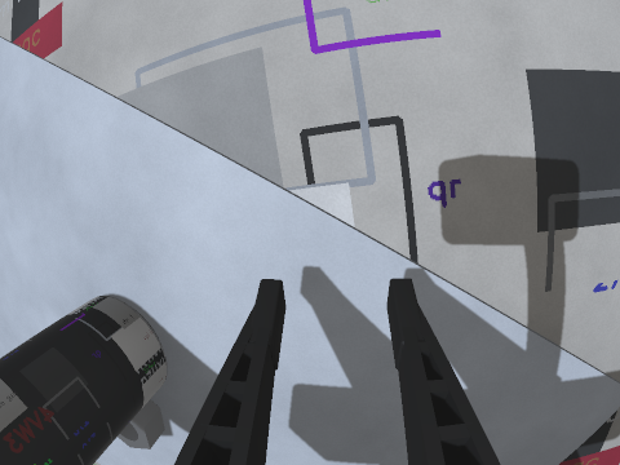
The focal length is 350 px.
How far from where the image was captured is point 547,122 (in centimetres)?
8.9

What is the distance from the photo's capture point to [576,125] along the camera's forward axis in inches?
3.39

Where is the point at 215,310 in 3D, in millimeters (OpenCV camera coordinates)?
(-37, 30, 132)

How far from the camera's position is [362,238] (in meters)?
0.111

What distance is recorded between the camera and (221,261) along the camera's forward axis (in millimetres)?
125

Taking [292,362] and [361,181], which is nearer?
[361,181]

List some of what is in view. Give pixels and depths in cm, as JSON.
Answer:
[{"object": "can", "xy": [51, 394], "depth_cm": 8.4}, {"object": "nut", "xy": [145, 428], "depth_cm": 14.5}]

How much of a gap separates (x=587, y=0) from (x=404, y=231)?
4.14 inches

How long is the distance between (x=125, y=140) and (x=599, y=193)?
0.173 m

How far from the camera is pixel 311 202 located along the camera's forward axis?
0.114 meters

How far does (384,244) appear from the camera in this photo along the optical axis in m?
0.111

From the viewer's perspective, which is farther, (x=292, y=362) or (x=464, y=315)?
(x=292, y=362)

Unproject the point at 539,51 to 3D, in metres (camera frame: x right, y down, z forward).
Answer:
(0.071, -0.057, 0.083)

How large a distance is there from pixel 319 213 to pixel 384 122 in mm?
35

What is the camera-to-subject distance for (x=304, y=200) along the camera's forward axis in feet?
0.368

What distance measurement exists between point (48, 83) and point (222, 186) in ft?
0.361

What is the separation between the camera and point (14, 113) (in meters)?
0.135
